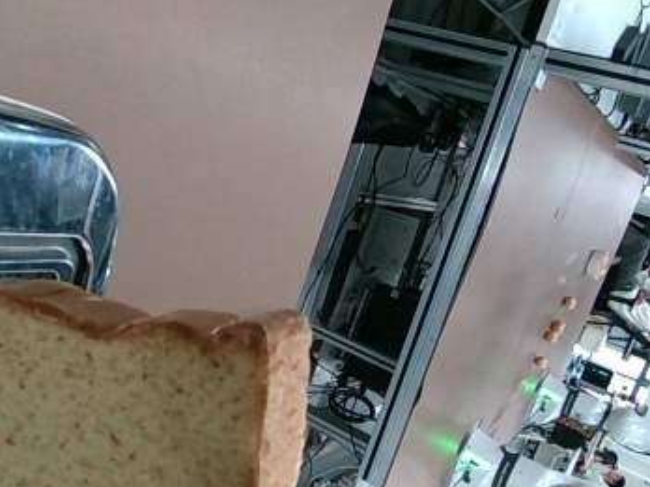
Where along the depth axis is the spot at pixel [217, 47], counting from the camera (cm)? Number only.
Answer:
56.5
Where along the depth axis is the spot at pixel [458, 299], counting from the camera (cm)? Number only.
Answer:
142.7
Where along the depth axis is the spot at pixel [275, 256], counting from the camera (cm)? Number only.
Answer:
74.7
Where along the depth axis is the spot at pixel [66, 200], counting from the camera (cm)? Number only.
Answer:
25.2
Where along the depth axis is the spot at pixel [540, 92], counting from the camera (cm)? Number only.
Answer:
140.2
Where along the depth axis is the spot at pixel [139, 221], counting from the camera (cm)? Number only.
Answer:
55.3
